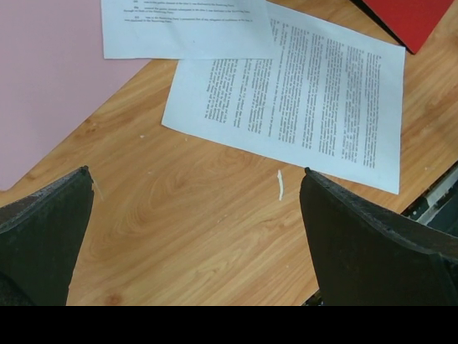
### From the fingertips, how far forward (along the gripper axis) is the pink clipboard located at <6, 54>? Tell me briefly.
22.1 centimeters more.

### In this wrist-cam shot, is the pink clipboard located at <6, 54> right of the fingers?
No

